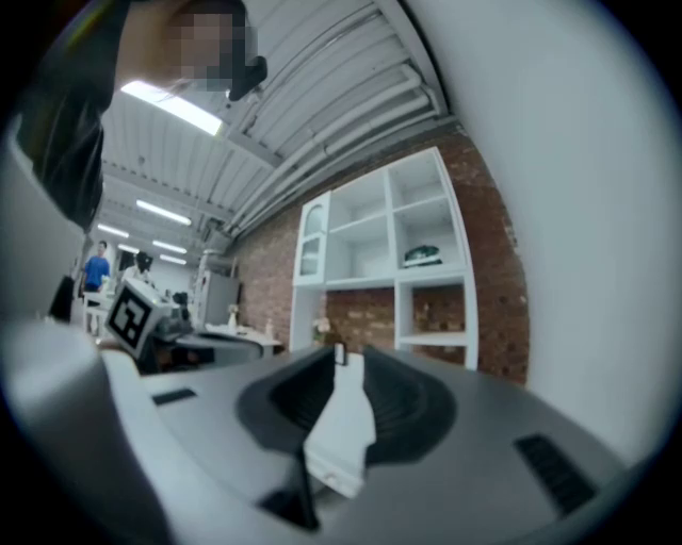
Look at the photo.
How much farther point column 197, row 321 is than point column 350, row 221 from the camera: 90cm.
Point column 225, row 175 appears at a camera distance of 197cm.
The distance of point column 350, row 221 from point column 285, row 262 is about 102cm.
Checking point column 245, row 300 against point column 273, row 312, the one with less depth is point column 273, row 312.
